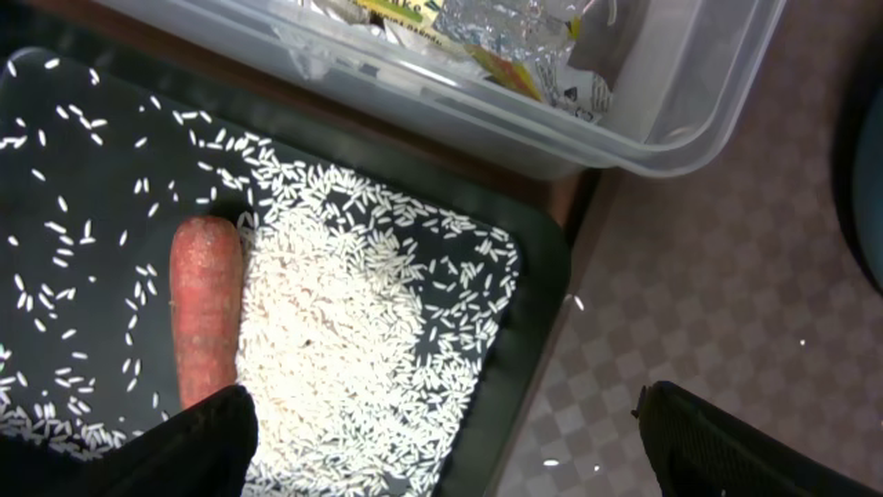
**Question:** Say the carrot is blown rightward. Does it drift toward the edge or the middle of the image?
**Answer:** the middle

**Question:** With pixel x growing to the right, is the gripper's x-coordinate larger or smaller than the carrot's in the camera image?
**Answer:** larger

